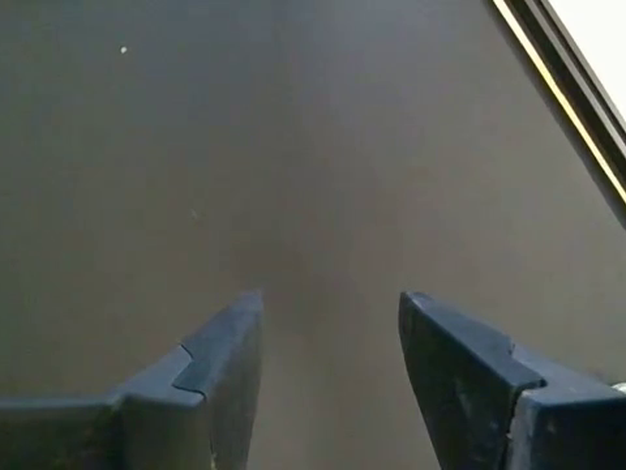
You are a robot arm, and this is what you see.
As seen in the photo, which lies farther from the camera: the point at 408,325 or the point at 116,199? The point at 116,199.
What distance separates the point at 41,50 from the camera? Give it in cm. 35.2 cm.
Which one's nearer, the point at 99,97 or the point at 510,357? The point at 510,357.
How much distance separates the camera from the point at 564,387? Give it in cm. 6.2 cm.
the depth at the point at 174,306? Give it in cm. 33.8 cm.
